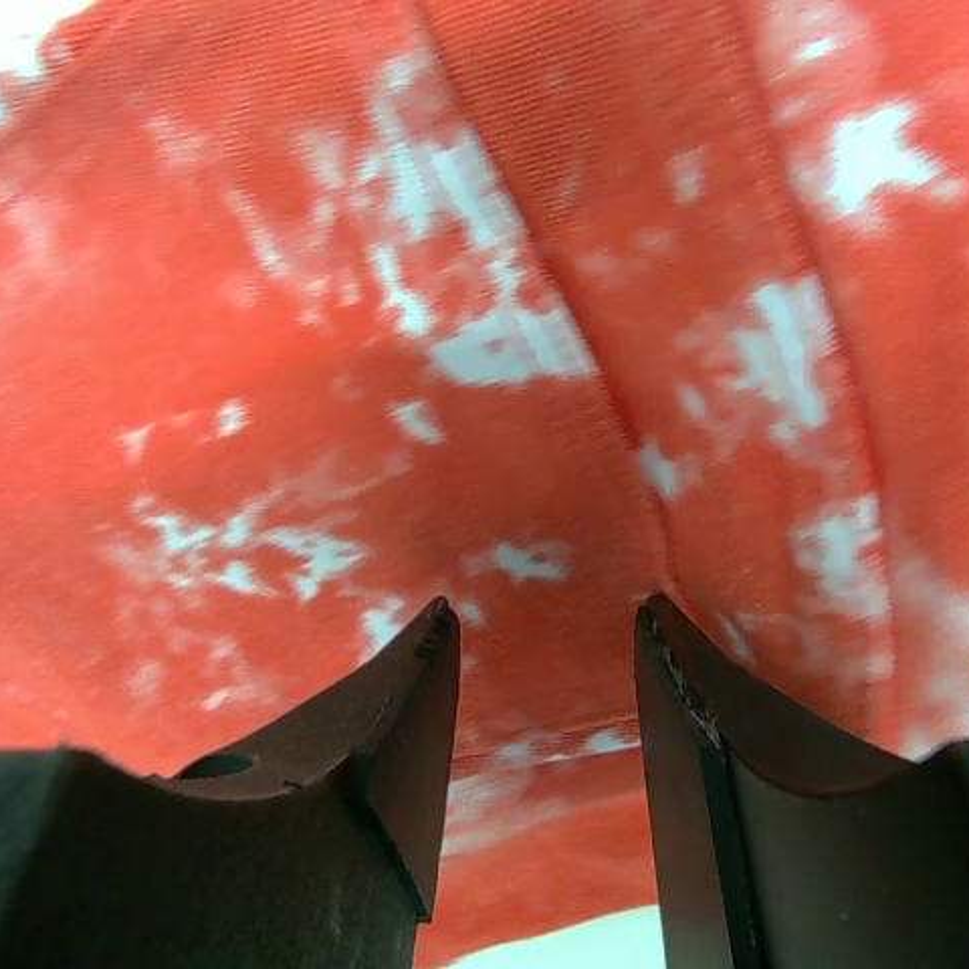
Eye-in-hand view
- the cloth at column 315, row 313 lateral offset: 1.4 inches to the left
- the cloth at column 315, row 313 distance to camera: 4.9 inches
